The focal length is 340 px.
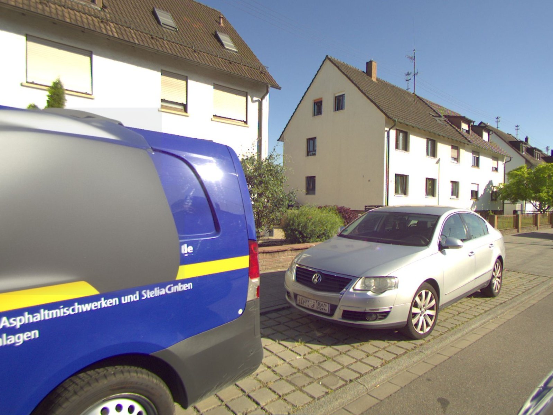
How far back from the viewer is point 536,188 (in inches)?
1126

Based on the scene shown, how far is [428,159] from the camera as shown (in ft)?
76.3

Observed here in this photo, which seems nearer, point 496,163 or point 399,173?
point 399,173

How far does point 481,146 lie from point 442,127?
762 cm

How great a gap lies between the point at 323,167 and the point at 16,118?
74.9 ft

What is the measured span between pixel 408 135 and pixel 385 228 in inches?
705

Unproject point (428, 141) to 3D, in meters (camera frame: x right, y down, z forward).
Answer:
(10.82, -4.48, 24.02)

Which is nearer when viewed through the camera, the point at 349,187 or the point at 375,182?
the point at 375,182

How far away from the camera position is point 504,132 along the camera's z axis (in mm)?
41783

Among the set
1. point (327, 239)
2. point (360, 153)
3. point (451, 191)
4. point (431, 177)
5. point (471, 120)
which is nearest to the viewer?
point (327, 239)

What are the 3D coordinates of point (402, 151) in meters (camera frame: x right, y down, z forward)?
(7.83, -3.35, 21.11)

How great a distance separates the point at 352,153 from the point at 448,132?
812cm

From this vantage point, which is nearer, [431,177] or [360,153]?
[360,153]

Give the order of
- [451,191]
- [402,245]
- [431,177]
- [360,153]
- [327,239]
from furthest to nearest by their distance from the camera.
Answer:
[451,191]
[431,177]
[360,153]
[327,239]
[402,245]

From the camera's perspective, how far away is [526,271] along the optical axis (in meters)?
7.72

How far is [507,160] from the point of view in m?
40.4

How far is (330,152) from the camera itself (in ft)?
76.4

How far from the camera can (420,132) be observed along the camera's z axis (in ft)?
73.8

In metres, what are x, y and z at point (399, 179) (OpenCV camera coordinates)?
(7.78, -1.71, 21.43)

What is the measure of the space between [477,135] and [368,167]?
1585cm

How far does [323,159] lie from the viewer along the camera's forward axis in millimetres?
23790

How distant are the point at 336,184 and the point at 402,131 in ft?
17.2

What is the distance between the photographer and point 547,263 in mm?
8620
